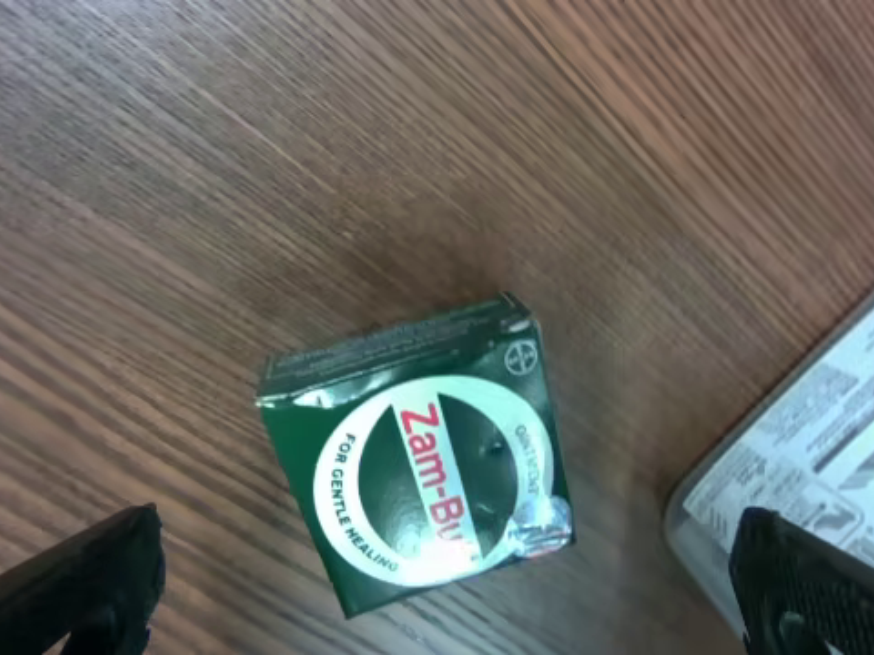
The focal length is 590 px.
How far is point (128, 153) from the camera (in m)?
0.128
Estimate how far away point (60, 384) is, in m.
0.139
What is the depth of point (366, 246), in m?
0.143
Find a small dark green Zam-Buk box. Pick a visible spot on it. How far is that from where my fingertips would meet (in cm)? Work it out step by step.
Where the fingertips would meet: pixel (446, 537), depth ≈ 9.5 cm
Small dark green Zam-Buk box: pixel (410, 419), depth ≈ 12.7 cm
Forward = object depth − fingertip depth = 12.7 − 9.5 = 3.2 cm
Right of the fingertips ≈ -0.8 cm
Down from the fingertips ≈ -1.4 cm
Straight-line distance = √(forward² + right² + down²) = √(3.2² + (-0.8)² + (-1.4)²) = 3.6 cm
